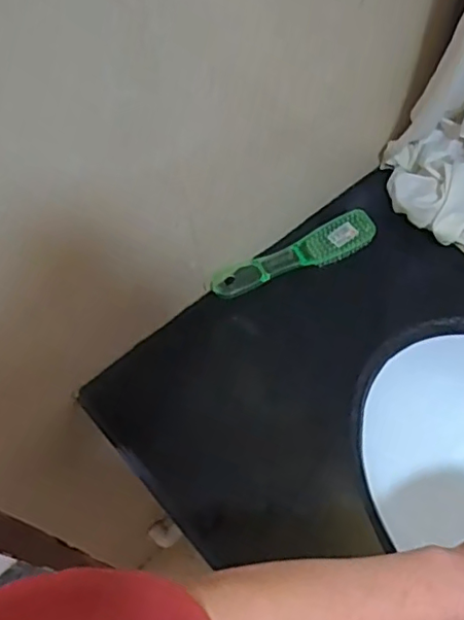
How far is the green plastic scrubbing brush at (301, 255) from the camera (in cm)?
66.8
